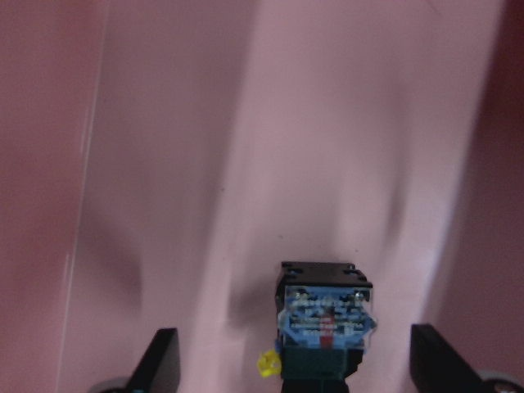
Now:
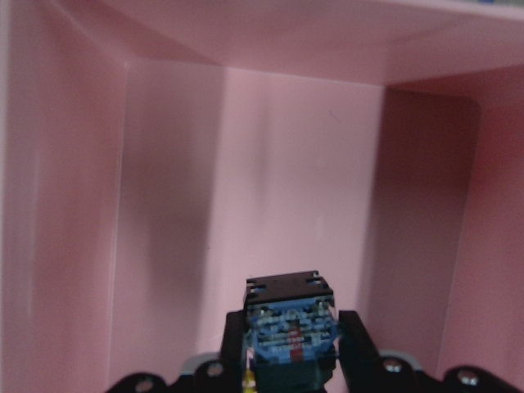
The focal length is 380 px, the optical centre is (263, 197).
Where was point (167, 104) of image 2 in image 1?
out of view
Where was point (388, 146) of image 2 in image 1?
[506, 62]
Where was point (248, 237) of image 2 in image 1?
[283, 178]
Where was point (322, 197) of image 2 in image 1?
[398, 129]
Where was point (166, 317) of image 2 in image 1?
[152, 284]
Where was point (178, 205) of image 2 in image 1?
[184, 119]
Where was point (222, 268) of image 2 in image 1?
[240, 221]
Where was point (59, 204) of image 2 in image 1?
out of view
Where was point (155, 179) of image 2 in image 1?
[152, 76]
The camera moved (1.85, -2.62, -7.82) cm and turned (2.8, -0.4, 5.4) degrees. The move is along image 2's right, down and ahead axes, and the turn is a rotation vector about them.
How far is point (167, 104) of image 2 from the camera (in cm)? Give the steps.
In image 1: out of view, so can't triangulate
Depth by eye ≈ 23.1 cm
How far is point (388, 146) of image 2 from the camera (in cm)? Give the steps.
In image 1: (506, 62)
Lens distortion: small
With the camera's turn undone = (506, 62) rotated by (-2.8, 0.4, -5.4) degrees = (493, 60)
Parallax in x = 493 - 388 = 105 px
Pixels from centre = 493 - 263 = 230 px
Depth = (focal length * move right - pixels from centre * move ahead) / parallax = (380 * 1.85 - 230 * (-7.82)) / 105 = (703 - (-1798.6)) / 105 = 2501.6 / 105 = 23.8 cm
